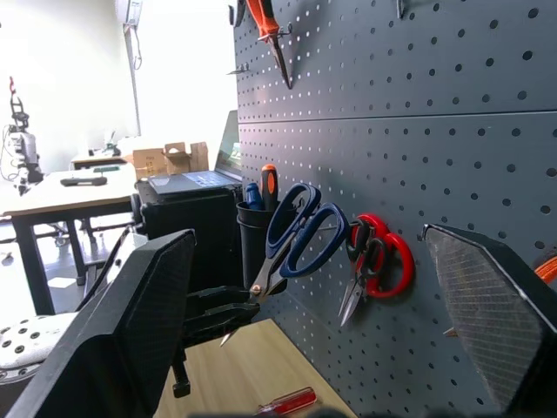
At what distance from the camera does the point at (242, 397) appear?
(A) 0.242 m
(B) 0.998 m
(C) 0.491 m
(C)

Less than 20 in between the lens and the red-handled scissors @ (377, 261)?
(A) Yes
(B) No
(A)

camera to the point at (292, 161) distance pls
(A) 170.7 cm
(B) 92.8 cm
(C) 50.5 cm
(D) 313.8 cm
(C)

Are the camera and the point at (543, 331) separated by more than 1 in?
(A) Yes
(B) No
(A)

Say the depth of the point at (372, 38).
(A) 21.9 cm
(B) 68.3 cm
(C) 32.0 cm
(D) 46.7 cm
(C)

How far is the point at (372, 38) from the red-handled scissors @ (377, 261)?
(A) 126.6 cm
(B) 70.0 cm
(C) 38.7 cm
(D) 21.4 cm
(D)

